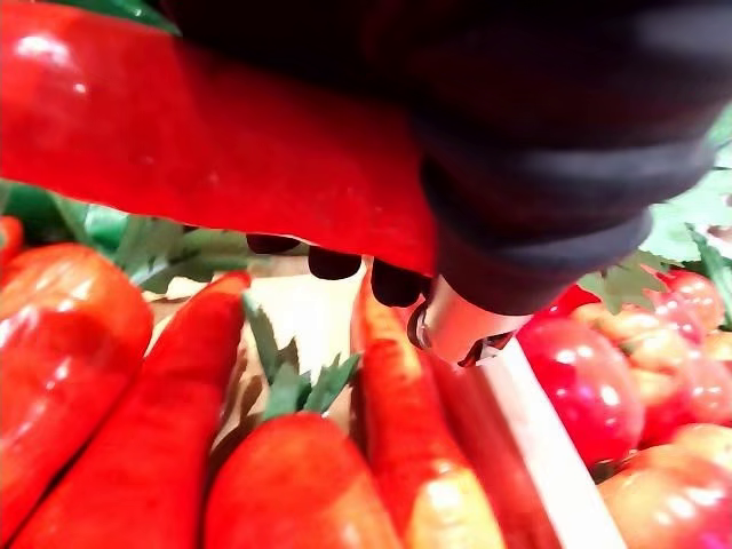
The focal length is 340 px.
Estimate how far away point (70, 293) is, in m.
0.099
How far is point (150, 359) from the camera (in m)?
0.120
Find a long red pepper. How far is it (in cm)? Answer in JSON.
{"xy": [122, 117], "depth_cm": 6.6}
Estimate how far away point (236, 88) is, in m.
0.068
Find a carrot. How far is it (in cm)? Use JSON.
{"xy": [130, 492], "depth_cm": 8.6}
